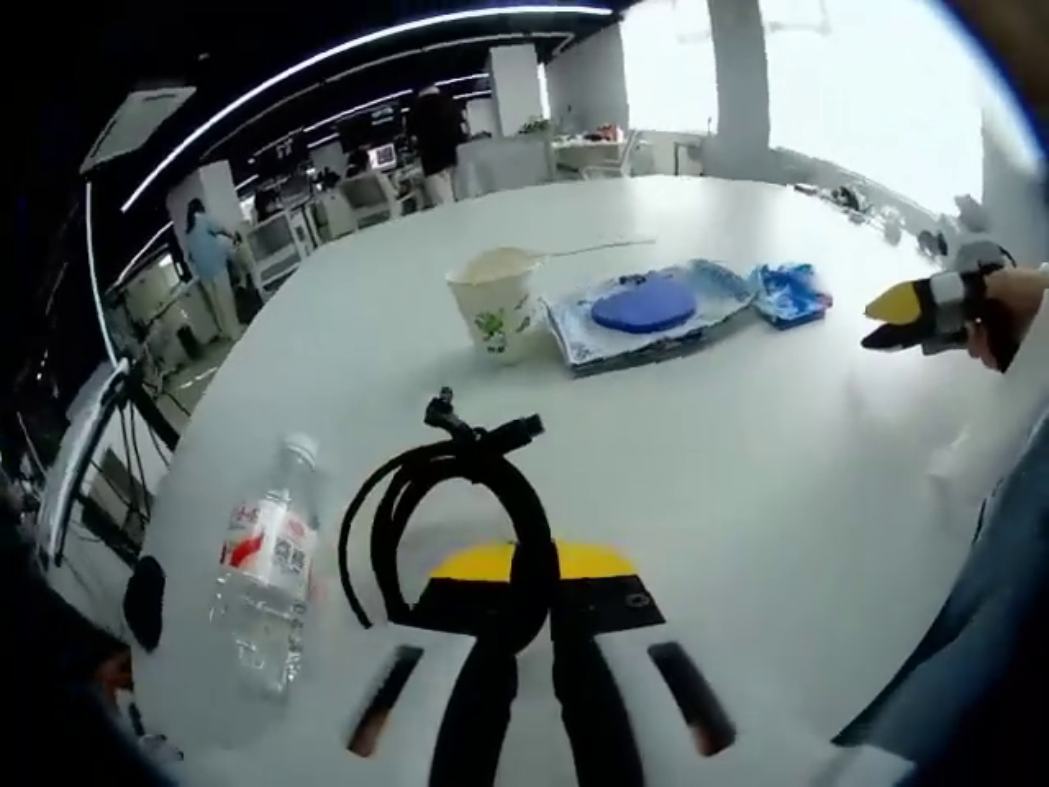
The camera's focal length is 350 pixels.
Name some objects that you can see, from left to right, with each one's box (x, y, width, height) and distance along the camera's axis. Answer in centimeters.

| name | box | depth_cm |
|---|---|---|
| white office chair | [339, 171, 64, 57] | 219.2 |
| white paper cup | [447, 248, 91, 116] | 24.3 |
| white office chair | [456, 133, 98, 64] | 135.6 |
| white office chair | [580, 130, 74, 50] | 233.1 |
| blue oval object | [592, 275, 105, 59] | 30.9 |
| crumpled blue wrapper | [747, 264, 86, 66] | 31.0 |

